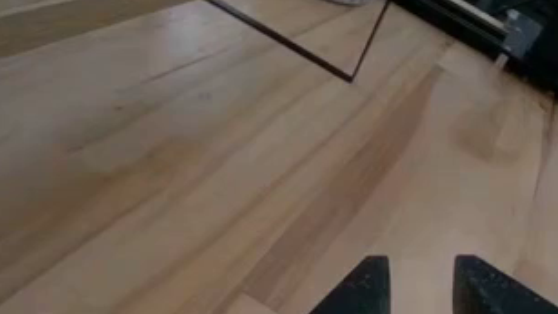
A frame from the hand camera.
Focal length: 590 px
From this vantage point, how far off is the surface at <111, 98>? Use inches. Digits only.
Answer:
15.1
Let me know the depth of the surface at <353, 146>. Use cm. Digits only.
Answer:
43.2
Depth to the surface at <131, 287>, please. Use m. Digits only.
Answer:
0.273
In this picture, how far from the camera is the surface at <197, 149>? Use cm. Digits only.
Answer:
36.8
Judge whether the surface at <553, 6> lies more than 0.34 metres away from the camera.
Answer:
yes
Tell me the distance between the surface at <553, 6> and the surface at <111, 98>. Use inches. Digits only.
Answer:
21.5
